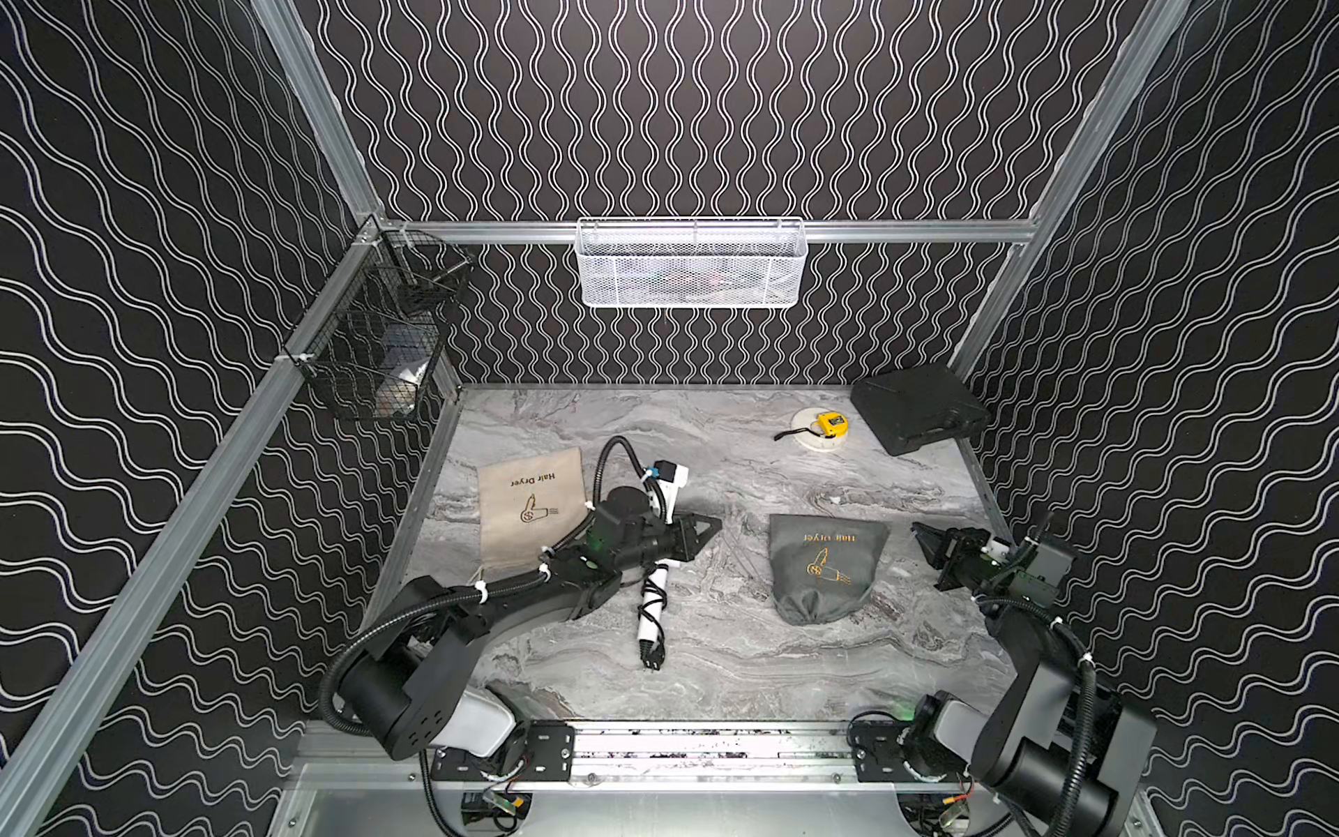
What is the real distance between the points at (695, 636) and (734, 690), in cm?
10.1
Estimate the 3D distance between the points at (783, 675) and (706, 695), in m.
0.129
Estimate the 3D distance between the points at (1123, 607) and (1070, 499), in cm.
18.1
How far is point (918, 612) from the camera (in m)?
0.898
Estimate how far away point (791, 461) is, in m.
1.106
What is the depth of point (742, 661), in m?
0.848
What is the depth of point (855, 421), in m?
1.167
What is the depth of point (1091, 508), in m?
0.822
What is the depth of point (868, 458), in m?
1.111
